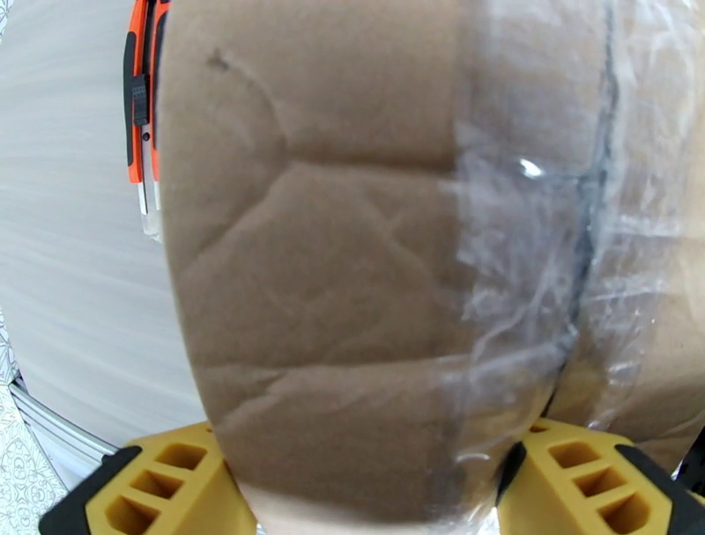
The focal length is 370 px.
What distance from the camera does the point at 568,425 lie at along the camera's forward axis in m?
0.07

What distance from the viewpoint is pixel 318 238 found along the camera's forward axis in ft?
0.17

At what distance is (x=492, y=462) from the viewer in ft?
0.21

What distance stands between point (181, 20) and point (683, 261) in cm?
11.3

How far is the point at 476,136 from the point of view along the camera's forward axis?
0.05 meters

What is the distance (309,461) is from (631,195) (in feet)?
0.27

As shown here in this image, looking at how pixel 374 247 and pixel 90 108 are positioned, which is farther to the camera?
pixel 90 108

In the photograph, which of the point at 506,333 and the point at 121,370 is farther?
the point at 121,370

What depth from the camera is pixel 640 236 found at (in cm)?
6.3

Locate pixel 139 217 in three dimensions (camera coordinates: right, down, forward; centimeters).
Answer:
(-15.6, -2.6, 21.4)

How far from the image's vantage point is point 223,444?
61mm

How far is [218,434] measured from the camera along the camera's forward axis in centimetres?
6.0

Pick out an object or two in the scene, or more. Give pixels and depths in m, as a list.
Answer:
- orange knife (142, 98): 0.177 m

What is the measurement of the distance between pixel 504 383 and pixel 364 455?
0.03 metres

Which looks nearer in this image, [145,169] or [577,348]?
[577,348]

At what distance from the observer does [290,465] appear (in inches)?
2.49

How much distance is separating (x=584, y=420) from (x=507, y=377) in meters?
0.04

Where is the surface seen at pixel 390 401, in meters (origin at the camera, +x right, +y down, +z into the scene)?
(0.003, 0.024, 0.058)
